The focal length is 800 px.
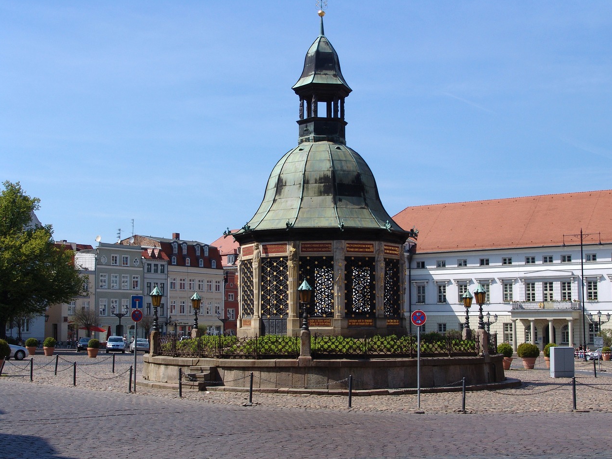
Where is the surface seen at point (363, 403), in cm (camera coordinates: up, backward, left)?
(-451, -2070, -149)

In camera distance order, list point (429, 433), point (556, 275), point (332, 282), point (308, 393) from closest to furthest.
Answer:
point (429, 433)
point (308, 393)
point (332, 282)
point (556, 275)

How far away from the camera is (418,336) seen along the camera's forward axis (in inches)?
846

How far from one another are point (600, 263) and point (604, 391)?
47111 mm

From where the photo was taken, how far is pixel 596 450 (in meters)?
13.1

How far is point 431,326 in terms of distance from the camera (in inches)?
3131

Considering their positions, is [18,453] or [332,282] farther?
[332,282]

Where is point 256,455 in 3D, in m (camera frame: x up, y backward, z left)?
(-3.51, -12.44, 0.76)

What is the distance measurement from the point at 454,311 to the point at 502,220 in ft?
32.7

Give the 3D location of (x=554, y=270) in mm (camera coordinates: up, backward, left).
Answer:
(-3685, -71957, -22350)

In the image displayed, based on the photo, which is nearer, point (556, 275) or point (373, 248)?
point (373, 248)

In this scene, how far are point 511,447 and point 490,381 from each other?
12.8 meters

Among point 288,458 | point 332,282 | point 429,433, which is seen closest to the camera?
point 288,458

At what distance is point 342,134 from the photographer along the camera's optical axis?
100 feet

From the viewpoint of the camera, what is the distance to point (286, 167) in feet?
98.4

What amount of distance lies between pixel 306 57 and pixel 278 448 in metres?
20.8

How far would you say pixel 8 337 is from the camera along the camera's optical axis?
61.7m

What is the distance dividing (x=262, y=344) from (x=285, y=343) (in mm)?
712

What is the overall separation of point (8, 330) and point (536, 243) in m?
50.3

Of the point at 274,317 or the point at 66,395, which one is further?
the point at 274,317

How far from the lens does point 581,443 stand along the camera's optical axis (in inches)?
545

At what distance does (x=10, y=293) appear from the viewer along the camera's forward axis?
54.5 meters

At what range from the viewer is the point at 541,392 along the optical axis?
2355cm
